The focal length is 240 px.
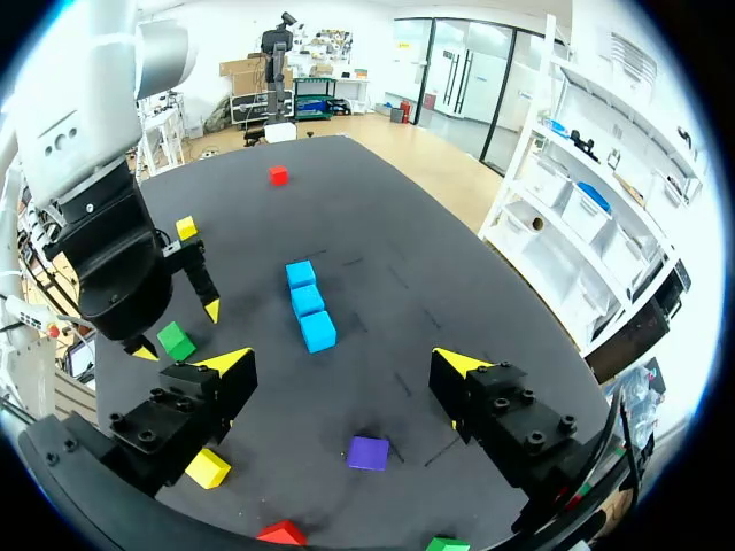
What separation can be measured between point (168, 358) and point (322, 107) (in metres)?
4.371

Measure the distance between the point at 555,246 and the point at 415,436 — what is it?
6.129 ft

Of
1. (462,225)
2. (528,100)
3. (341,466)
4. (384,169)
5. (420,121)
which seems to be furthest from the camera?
(420,121)

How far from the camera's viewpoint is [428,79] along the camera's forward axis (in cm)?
300.9

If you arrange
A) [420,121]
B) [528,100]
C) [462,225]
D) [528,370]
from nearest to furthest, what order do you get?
[528,370], [462,225], [528,100], [420,121]

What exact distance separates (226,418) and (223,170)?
59.7 centimetres

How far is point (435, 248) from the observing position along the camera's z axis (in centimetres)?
38.6

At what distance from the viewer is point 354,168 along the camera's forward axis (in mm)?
558

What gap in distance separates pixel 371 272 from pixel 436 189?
2033mm

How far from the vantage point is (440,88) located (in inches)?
115.90

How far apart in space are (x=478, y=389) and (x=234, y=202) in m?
0.476

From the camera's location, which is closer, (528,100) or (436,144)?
(528,100)

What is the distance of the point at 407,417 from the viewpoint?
0.684 ft

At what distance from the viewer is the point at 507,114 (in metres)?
2.222

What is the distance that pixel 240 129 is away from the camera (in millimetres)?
3184

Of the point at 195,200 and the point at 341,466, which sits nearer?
the point at 341,466

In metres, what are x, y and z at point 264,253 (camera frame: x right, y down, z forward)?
(-0.128, -0.021, 0.340)

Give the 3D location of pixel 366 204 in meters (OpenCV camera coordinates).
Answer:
(0.028, -0.119, 0.451)

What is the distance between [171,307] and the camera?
0.844 feet

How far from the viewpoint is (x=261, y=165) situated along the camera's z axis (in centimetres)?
52.9

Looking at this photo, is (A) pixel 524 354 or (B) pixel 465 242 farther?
(B) pixel 465 242

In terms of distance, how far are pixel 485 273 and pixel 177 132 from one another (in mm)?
3401

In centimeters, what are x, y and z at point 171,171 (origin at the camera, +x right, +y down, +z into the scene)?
(-51.0, -27.2, 50.7)
